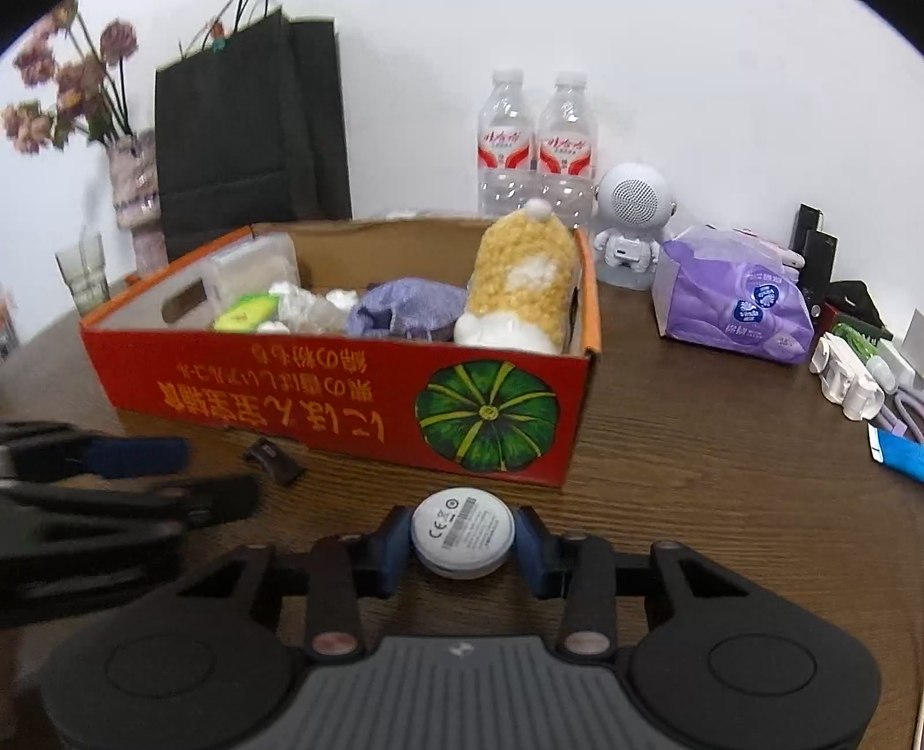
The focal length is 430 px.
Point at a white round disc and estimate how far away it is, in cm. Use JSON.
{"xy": [462, 531], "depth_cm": 14.3}
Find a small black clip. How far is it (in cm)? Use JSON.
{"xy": [273, 459], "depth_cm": 20.3}
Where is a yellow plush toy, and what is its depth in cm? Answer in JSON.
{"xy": [523, 289], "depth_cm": 21.1}
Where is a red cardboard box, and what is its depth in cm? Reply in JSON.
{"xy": [324, 398], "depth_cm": 18.8}
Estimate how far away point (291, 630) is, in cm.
12.6
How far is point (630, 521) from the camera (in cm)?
17.8
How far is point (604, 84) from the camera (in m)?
0.346
